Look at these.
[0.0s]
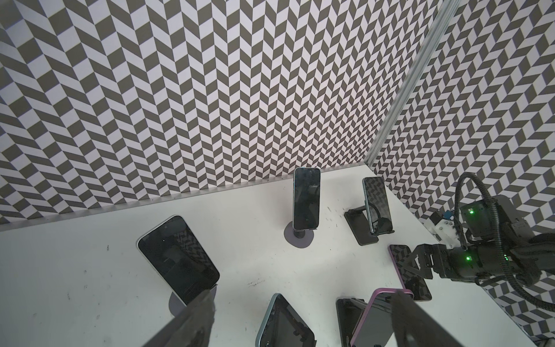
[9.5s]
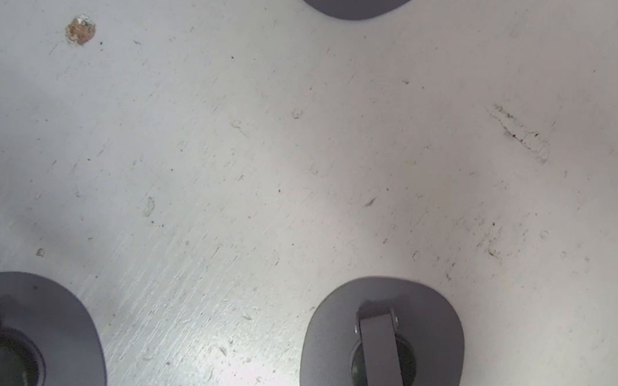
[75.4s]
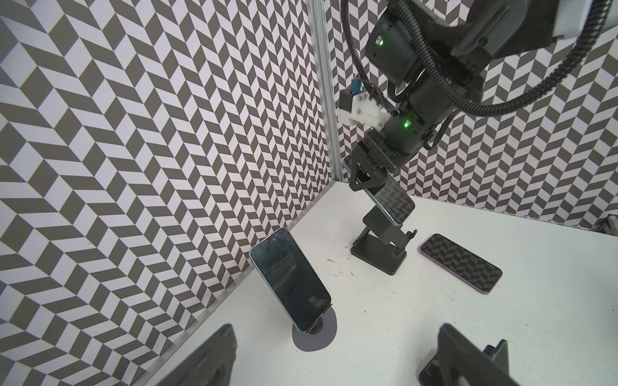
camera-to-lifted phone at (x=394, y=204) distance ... 38 cm
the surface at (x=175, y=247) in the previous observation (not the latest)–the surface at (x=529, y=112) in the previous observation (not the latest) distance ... 18 cm
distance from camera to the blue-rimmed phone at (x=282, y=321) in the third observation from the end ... 29 cm
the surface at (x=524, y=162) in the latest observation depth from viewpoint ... 52 cm
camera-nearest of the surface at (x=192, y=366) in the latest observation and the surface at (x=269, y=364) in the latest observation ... the surface at (x=192, y=366) in the latest observation
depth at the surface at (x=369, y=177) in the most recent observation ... 35 cm
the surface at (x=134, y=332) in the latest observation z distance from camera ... 37 cm
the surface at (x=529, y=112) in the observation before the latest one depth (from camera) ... 18 cm
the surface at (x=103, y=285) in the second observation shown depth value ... 21 cm
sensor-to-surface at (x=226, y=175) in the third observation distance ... 46 cm
